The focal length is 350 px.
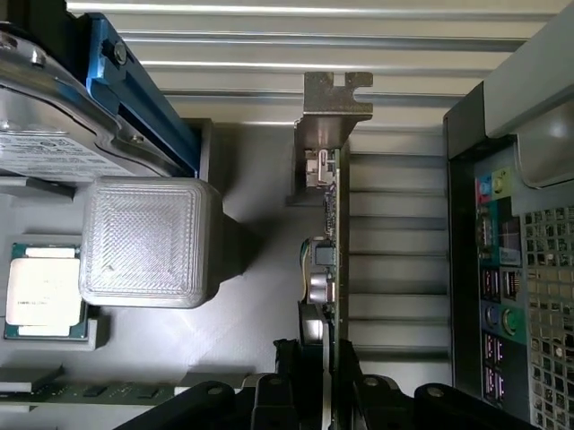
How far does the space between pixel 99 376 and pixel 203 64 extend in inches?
8.06

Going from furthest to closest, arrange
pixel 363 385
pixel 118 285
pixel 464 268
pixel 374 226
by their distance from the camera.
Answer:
pixel 374 226
pixel 464 268
pixel 363 385
pixel 118 285

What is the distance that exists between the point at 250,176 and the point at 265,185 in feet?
0.04

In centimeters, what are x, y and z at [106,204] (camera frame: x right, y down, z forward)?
(-3.9, -0.3, 7.5)

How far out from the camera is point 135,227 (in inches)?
2.92

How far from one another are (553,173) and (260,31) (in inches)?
7.45

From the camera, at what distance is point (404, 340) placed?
0.698ft

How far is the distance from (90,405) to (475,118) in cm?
24.5

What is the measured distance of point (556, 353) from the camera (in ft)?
0.46

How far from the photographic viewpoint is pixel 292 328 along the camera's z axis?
0.686 feet

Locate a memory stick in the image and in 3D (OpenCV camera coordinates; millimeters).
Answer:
(91, 391), at (-107, 95, 192)

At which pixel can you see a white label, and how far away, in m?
(56, 154), 0.140 m

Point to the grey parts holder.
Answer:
(214, 380)

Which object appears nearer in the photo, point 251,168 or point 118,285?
point 118,285

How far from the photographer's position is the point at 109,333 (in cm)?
20.8

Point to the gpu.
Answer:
(329, 243)

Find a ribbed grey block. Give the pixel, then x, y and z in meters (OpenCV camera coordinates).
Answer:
(148,243), at (-0.029, 0.005, 0.074)

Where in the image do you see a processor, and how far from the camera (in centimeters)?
(44, 290), 19.6 centimeters

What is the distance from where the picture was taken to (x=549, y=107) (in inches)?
5.31

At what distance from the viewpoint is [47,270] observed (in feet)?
0.65

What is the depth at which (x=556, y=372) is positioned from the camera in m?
0.14

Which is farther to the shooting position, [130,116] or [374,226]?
[374,226]

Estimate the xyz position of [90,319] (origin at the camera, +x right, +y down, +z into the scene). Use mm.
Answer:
(-111, 57, 199)
